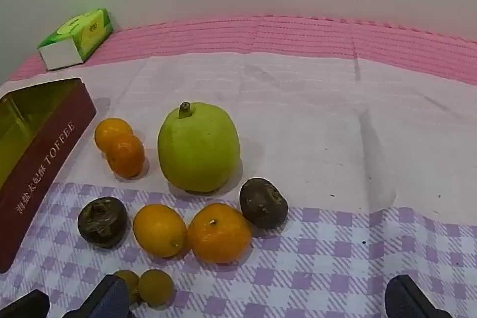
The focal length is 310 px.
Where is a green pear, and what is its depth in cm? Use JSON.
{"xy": [197, 140], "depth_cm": 20.5}
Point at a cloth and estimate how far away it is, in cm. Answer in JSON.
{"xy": [445, 162], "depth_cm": 24.3}
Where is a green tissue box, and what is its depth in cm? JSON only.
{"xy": [81, 34], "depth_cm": 41.4}
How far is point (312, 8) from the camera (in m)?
0.439
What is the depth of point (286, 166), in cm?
25.2
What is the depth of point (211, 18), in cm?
47.2
